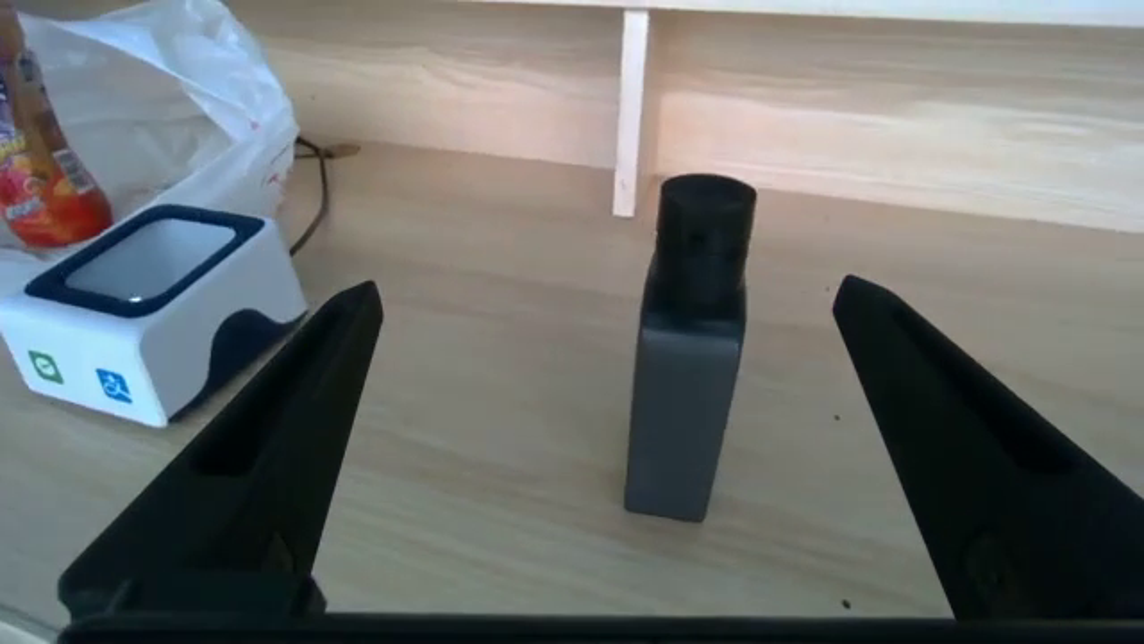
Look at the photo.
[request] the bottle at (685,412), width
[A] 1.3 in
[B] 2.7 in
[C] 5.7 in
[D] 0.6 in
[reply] [A]
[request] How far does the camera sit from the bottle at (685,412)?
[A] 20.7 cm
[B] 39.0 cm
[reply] [A]
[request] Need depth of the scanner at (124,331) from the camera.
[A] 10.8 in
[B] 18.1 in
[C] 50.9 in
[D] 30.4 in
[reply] [A]
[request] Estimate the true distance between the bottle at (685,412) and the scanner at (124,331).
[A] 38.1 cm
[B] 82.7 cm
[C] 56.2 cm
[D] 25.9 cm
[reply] [D]
